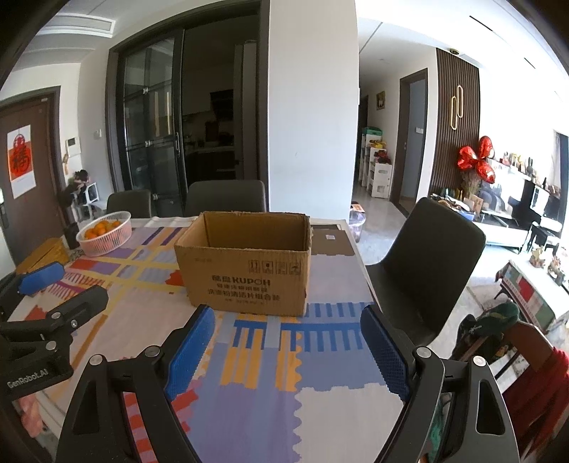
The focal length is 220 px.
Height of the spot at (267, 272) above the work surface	11.0 centimeters
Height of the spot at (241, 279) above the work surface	9.2 centimeters
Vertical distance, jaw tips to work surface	22.4 centimeters
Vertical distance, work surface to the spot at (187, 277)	8.5 centimeters
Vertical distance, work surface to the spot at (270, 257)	14.1 centimeters
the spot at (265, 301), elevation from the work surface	4.3 centimeters
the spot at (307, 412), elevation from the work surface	0.0 centimeters
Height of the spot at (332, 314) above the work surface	0.0 centimeters
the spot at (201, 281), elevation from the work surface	7.8 centimeters
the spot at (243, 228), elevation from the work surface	11.8 centimeters
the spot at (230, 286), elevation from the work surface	7.5 centimeters
